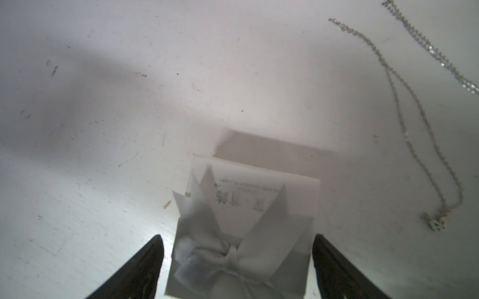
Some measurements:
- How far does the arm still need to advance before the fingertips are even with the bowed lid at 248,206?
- Around 9 mm to go.
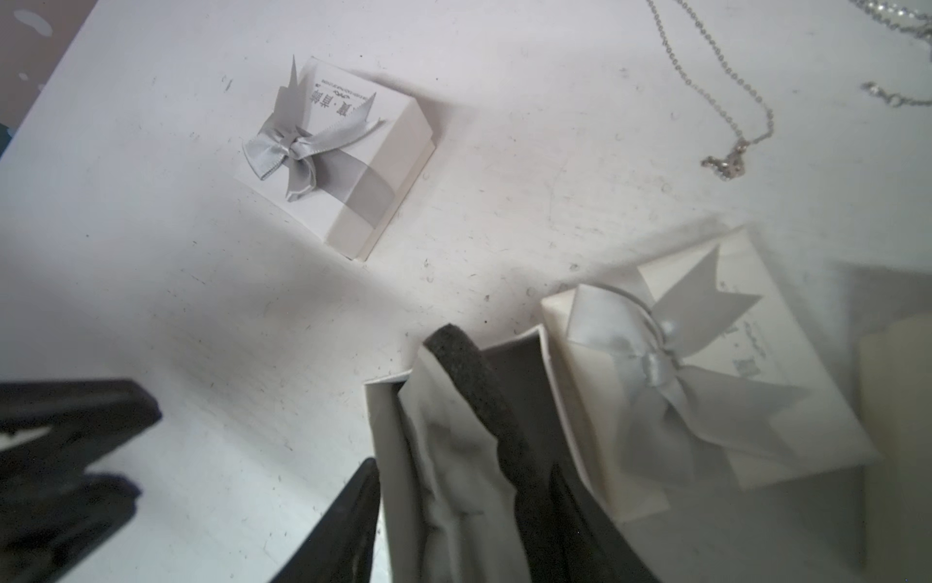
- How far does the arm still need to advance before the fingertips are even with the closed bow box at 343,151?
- Around 97 mm to go.
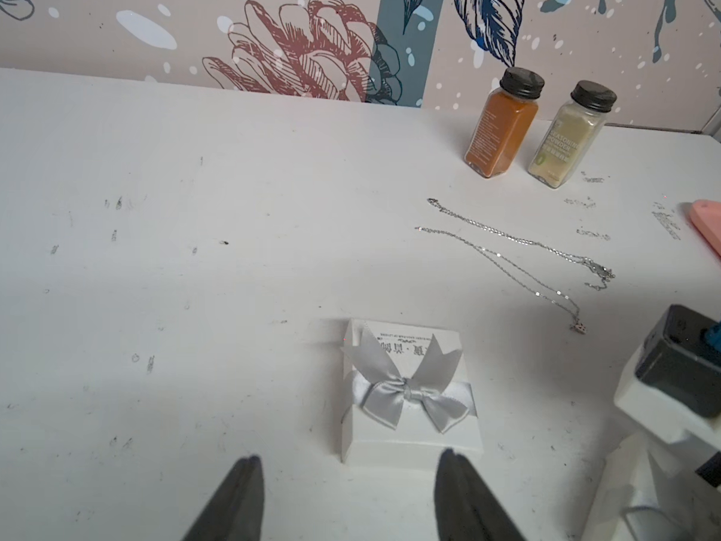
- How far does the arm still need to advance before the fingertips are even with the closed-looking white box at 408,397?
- Around 103 mm to go.
